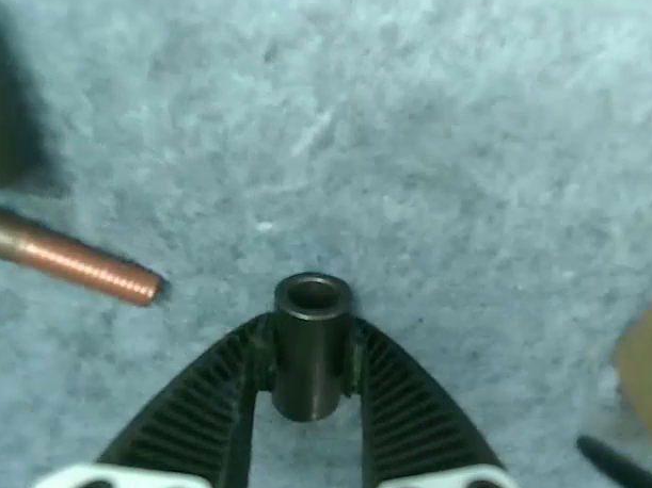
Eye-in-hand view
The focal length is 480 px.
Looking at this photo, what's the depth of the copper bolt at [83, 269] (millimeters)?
It's about 117 millimeters away.
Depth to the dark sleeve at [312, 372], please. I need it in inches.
4.6 inches, roughly.
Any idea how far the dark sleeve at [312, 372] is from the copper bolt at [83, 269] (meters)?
0.060 meters
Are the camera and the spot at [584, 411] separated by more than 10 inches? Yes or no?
No.
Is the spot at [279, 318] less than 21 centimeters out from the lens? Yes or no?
Yes.
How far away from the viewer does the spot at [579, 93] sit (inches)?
3.8 inches from the camera.
